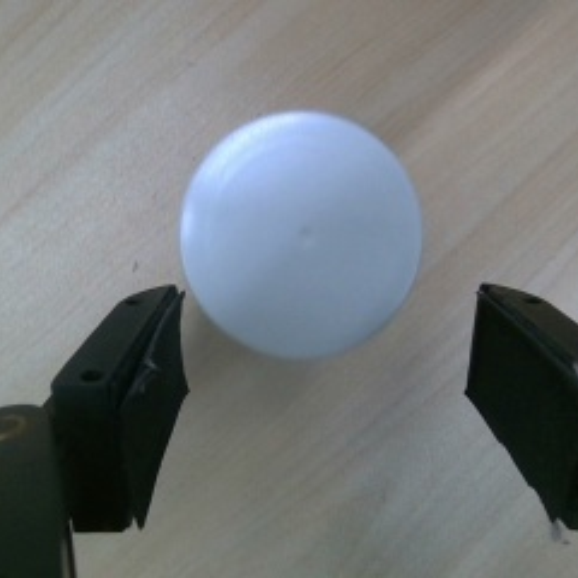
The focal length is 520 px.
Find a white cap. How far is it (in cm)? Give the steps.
Position in the image: (299, 215)
Edges: (301, 111), (301, 357)
Size in pixels = 357 - 111 = 246 px
Physical size ~ 4.0 cm
Distance from the camera = focal length * physical size / size in pixels = 520 * 4.0 / 246 = 8.5 cm
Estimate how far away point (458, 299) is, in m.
0.15
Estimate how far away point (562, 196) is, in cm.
15.0
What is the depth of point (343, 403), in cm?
14.5
